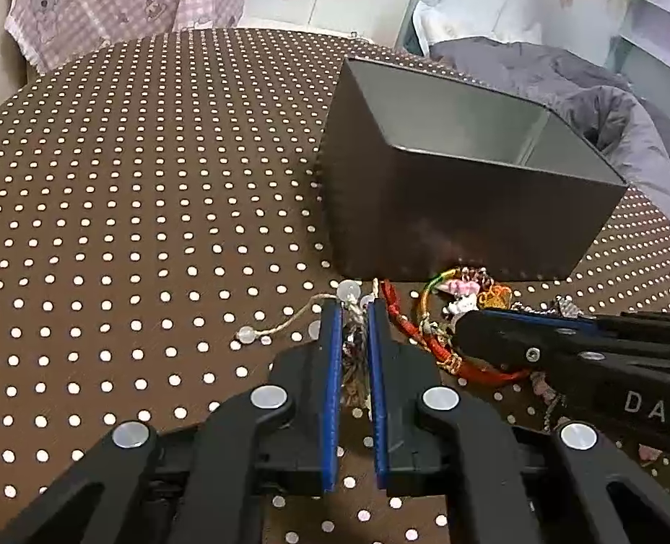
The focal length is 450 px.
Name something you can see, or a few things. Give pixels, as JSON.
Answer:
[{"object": "beige cord necklace", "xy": [279, 328]}]

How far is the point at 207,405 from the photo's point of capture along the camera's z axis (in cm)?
13.6

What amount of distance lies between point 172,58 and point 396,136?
198mm

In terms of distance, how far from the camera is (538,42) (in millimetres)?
1658

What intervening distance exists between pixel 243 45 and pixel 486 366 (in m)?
0.341

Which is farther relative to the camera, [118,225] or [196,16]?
[196,16]

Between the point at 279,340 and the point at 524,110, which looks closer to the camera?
the point at 279,340

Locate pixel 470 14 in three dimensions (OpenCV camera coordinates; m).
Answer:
(0.552, -1.036, 1.537)

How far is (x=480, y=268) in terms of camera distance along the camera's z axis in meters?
0.204

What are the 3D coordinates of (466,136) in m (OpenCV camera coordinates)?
(0.079, -0.081, 0.253)

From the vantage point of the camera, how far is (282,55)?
1.200ft

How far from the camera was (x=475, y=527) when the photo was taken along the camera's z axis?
5.4 centimetres

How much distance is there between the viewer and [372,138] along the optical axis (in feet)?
0.530

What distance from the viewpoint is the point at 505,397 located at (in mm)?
166

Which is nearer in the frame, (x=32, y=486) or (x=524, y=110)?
(x=32, y=486)

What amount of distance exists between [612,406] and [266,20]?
1681mm

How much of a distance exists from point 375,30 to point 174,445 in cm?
178.8

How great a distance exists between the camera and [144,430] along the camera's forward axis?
0.238 feet
